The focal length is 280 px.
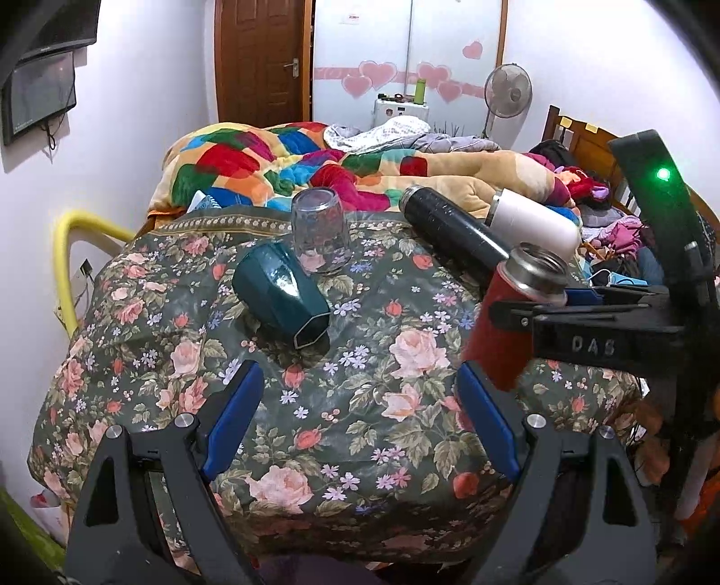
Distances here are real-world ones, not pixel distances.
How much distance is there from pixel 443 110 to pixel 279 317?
2283 mm

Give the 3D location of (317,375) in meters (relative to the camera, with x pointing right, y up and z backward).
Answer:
(-0.039, -0.076, -0.238)

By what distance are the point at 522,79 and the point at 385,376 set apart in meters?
2.058

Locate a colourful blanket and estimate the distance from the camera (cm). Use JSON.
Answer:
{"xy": [252, 166], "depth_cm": 64.7}

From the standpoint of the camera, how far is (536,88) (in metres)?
1.240

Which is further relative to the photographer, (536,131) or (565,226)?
(536,131)

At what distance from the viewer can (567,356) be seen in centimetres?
9.6

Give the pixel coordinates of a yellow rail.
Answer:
(63, 232)

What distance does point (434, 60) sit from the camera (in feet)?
4.965

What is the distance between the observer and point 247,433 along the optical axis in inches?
7.58

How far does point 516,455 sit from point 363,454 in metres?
0.156

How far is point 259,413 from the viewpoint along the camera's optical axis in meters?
0.207

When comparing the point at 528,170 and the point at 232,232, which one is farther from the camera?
the point at 528,170

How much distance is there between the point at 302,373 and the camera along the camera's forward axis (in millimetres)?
237

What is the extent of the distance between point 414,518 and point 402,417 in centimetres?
9.6

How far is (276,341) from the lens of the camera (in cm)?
25.9

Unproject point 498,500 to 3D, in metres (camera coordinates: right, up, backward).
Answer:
(0.126, -0.192, -0.175)

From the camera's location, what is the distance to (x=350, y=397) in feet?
0.734

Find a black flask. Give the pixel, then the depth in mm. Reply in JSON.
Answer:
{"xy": [455, 229], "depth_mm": 315}

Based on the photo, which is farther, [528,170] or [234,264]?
[528,170]

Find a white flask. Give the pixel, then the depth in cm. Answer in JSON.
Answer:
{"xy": [535, 224], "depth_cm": 31.4}

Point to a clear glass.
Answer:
(319, 234)

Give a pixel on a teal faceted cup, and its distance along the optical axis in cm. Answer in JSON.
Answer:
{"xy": [283, 296], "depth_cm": 22.6}
